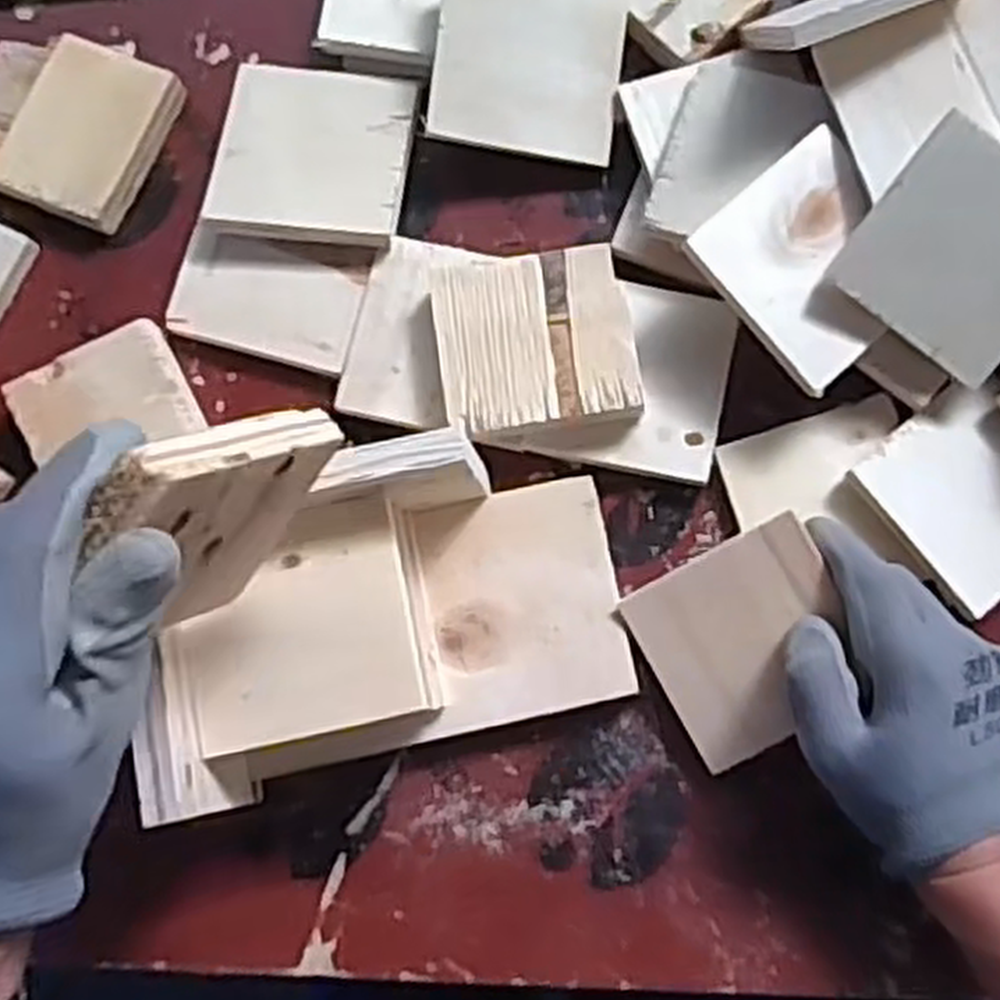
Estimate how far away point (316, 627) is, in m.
0.446
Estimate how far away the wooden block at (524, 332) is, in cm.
52.5
